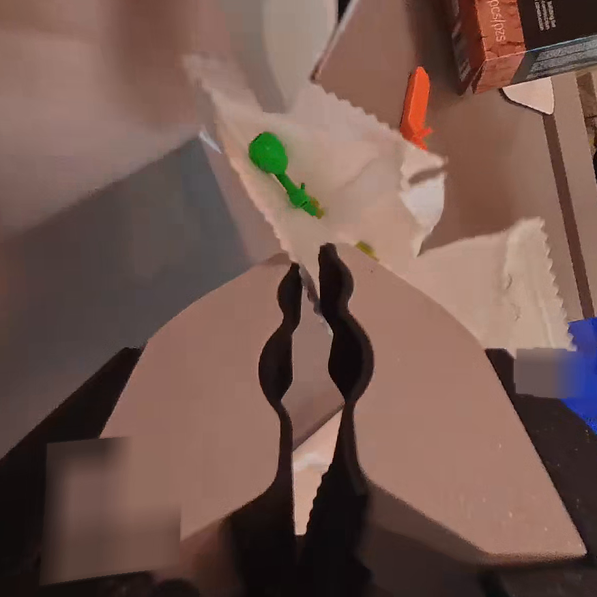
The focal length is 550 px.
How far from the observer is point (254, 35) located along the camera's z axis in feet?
0.312

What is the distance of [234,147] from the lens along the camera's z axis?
0.388 ft

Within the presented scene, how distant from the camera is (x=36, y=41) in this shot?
0.158 meters

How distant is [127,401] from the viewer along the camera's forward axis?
8.4cm

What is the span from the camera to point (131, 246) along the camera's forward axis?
17.1 centimetres

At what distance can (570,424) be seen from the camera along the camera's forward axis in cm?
7.9

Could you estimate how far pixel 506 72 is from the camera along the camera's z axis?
1.162ft
